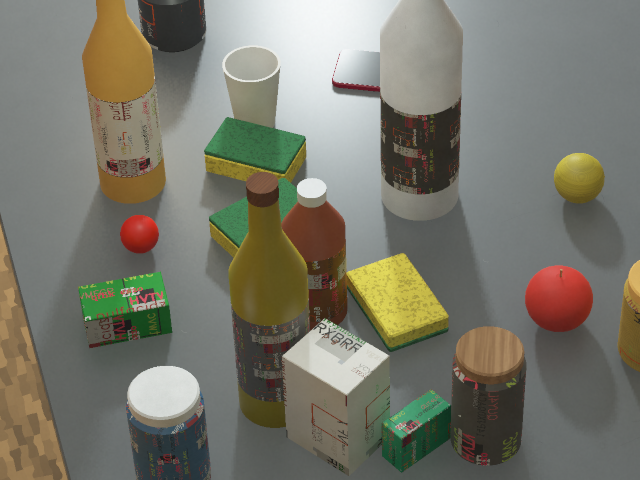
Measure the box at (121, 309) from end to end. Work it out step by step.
Real size ≈ 9.0 cm
Endpoints: (83, 317), (167, 301)
Size in the image = √((167 - 83)² + (317 - 301)²) = 86 px
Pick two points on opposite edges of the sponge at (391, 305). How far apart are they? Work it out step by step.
Real size ≈ 7.4 cm
Endpoints: (369, 320), (425, 283)
Size in the image = √((425 - 369)² + (320 - 283)²) = 67 px
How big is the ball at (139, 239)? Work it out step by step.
Real size ≈ 4.2 cm
Endpoints: (139, 215), (139, 253)
Size in the image = 253 - 215 = 38 px
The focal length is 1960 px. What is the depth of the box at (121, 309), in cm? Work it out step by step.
Distance = focal length · real size / size in the image = 1960 · 9.0 / 86 = 205.1 cm
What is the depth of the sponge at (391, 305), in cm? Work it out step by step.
Distance = focal length · real size / size in the image = 1960 · 7.4 / 67 = 216.5 cm
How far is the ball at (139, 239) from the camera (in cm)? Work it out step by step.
Distance = focal length · real size / size in the image = 1960 · 4.2 / 38 = 216.6 cm
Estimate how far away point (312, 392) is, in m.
1.889
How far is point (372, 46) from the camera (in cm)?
242.5
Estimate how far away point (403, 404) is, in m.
2.000
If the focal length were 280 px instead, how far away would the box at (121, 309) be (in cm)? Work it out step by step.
Distance = focal length · real size / size in the image = 280 · 9.0 / 86 = 29.3 cm
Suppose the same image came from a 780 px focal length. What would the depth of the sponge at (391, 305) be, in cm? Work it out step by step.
Distance = focal length · real size / size in the image = 780 · 7.4 / 67 = 86.1 cm
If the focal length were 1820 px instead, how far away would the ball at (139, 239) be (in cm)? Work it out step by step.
Distance = focal length · real size / size in the image = 1820 · 4.2 / 38 = 201.2 cm
